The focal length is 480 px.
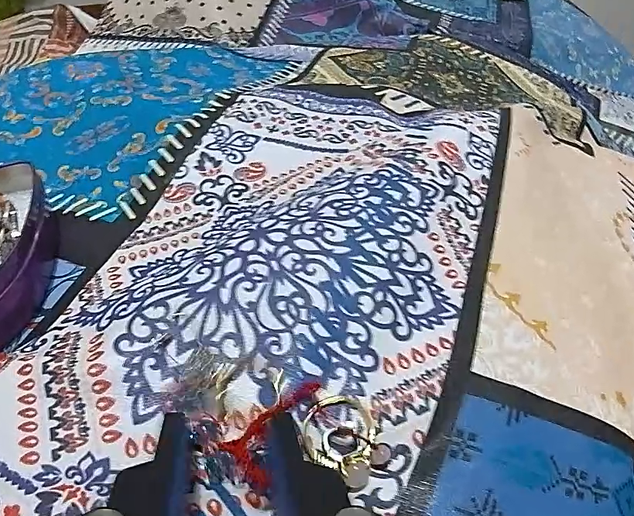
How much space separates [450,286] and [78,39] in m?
0.995

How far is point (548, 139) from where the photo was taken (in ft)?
0.918

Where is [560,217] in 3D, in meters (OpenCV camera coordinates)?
(0.120, -0.022, 0.212)

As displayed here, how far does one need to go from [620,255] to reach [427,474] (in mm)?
178

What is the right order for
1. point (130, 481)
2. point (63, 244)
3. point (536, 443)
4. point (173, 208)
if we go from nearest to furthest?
point (130, 481)
point (536, 443)
point (63, 244)
point (173, 208)

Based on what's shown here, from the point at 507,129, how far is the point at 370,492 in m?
0.204

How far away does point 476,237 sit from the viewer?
183mm

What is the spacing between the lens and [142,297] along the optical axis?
5.79 inches

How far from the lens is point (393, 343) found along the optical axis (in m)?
0.141

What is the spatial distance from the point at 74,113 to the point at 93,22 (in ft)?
2.410

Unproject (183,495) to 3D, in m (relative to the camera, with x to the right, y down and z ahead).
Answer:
(-0.025, 0.047, 0.083)

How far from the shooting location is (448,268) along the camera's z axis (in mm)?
169

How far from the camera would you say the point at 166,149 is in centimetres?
25.7

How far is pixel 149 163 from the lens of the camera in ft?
0.826

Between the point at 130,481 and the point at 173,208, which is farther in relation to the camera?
the point at 173,208

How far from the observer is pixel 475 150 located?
8.66 inches

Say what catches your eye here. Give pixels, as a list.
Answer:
- gold ring [340, 421]
- red thread bracelet [255, 432]

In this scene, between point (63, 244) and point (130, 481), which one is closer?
point (130, 481)
